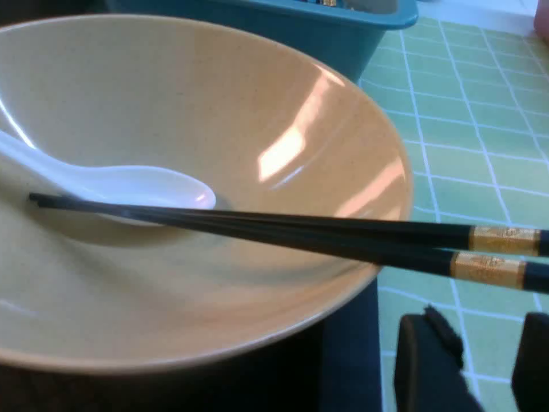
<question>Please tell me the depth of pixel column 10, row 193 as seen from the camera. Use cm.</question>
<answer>25.4</answer>
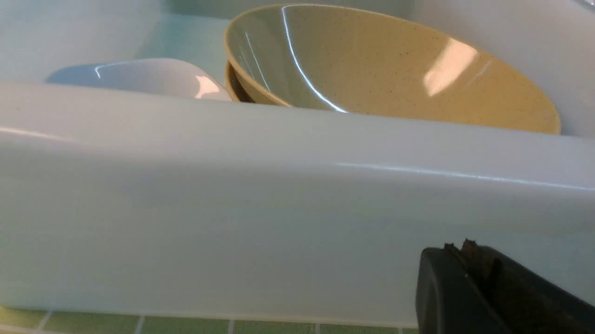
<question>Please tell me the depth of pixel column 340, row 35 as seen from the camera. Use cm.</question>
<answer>35.6</answer>
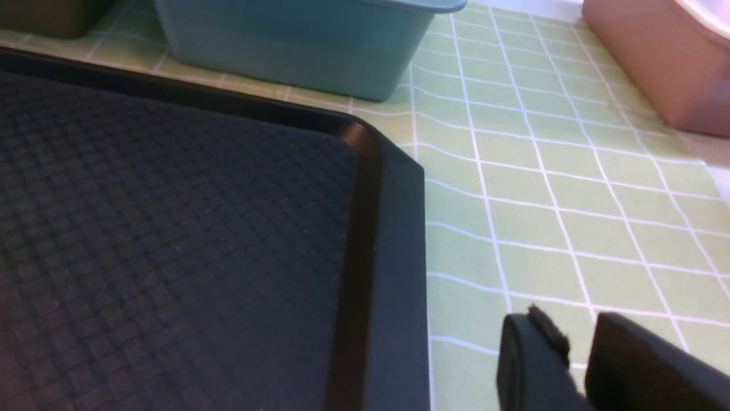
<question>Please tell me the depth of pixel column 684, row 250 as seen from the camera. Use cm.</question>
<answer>32.9</answer>
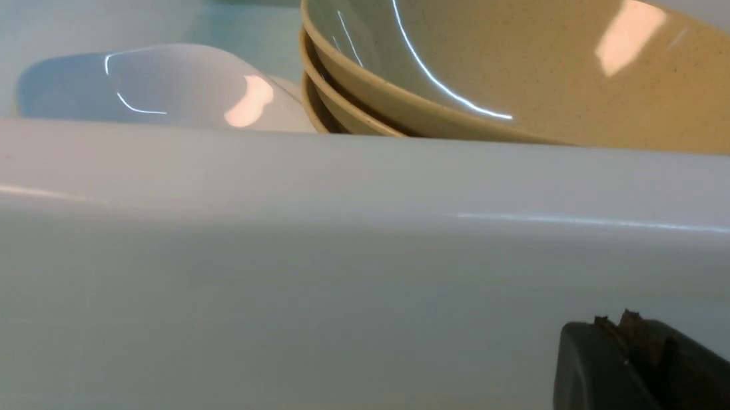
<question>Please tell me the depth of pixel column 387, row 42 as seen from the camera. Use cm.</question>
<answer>34.8</answer>
